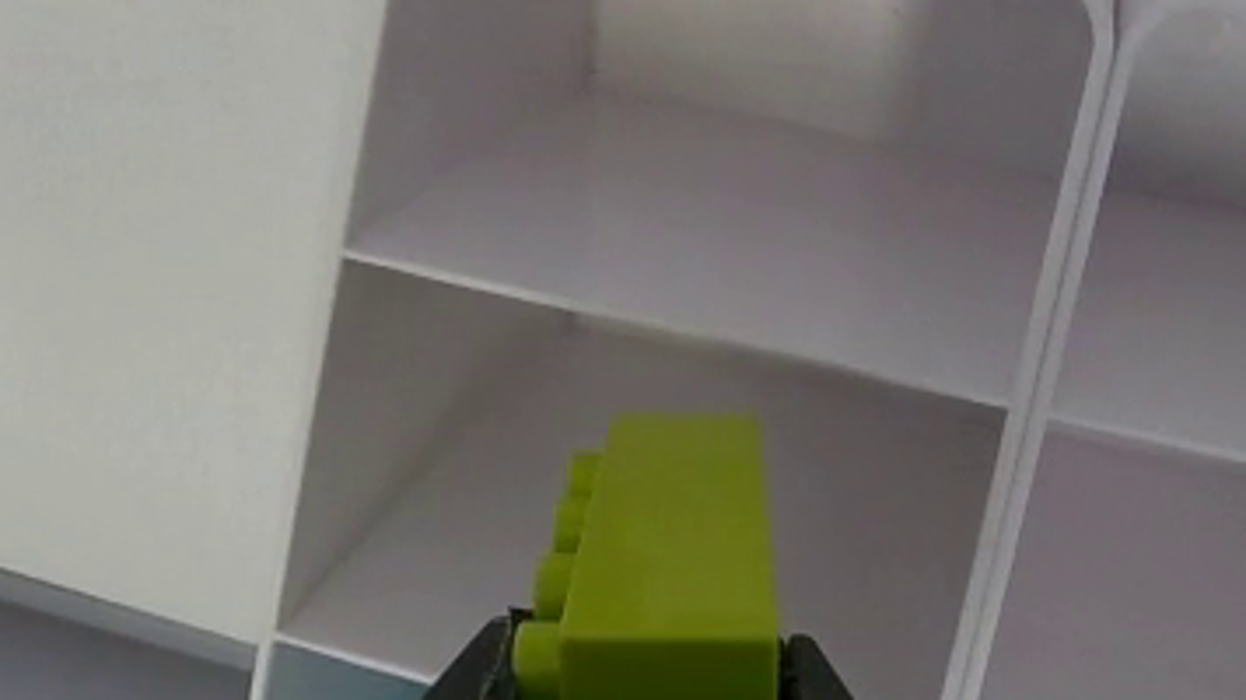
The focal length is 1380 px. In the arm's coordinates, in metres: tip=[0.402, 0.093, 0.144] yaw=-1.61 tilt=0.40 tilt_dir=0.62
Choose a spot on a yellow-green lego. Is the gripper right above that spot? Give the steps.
Yellow-green lego: pixel (666, 666)
Where the gripper would land: (661, 661)
Offset right in the picture ≈ 0.007 m
Offset up in the picture ≈ 0.016 m
Picture right, in the arm's axes = (cos(yaw), sin(yaw)) = (cos(-1.61), sin(-1.61)) = (-0.039, -0.999)
Picture up, in the arm's axes = (-sin(yaw), cos(yaw)) = (0.999, -0.039)
Move = offset right · picture right + offset up · picture up = 0.007 · (-0.039, -0.999) + 0.016 · (0.999, -0.039) = (0.016, -0.008) m
New position = tip + move = (0.402, 0.093) + (0.016, -0.008) = (0.418, 0.085) m
Distance to move = √(0.016² + (-0.008)²) = 0.018 m
Lined up (within 0.02 m)? 0.018 < 0.02, so yes
